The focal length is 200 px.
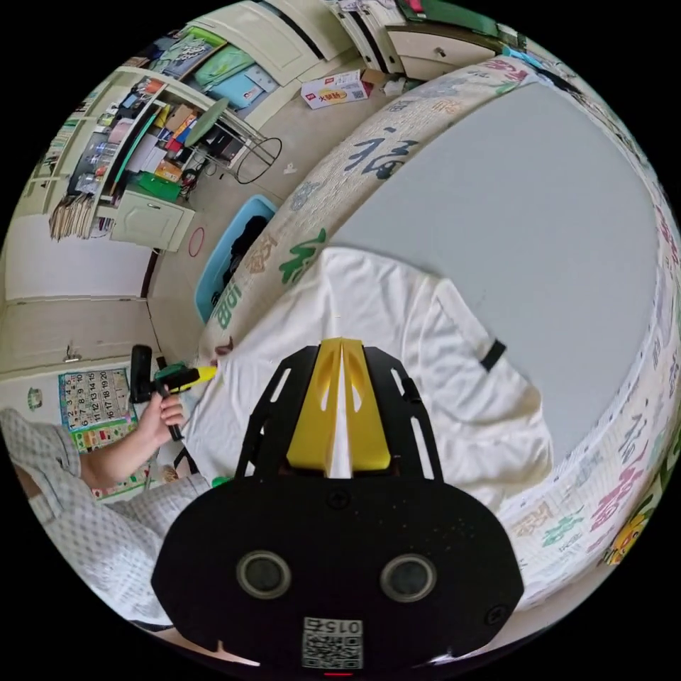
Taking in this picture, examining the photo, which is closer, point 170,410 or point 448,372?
point 448,372

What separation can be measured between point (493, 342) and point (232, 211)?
53.81 inches

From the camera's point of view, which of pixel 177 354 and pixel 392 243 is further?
pixel 177 354

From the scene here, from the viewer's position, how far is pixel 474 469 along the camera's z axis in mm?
199

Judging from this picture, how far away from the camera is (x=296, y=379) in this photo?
88 mm

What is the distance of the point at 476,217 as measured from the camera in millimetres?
178

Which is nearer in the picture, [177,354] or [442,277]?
[442,277]

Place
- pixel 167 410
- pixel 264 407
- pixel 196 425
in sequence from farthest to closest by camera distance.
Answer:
pixel 196 425
pixel 167 410
pixel 264 407

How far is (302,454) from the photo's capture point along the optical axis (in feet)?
0.198

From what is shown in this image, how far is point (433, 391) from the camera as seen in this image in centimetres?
21.5

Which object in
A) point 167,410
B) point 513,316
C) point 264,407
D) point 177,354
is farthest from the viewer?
point 177,354

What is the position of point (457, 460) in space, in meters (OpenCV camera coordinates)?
(0.153, 0.147, 0.207)

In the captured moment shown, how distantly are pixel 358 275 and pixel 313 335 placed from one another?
0.098 metres

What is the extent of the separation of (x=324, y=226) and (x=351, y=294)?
11.3 cm

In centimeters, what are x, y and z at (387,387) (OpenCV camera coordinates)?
(2.1, 1.8, 8.4)

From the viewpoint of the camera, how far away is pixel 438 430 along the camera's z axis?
214mm

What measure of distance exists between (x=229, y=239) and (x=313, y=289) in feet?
1.923

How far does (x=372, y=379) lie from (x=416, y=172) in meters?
0.286

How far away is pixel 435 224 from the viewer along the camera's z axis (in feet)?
0.649

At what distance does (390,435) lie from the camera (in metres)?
0.066

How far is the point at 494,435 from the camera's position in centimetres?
18.8

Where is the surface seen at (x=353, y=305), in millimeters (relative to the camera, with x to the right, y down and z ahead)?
(18, -50, 243)

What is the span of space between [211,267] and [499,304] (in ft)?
2.812
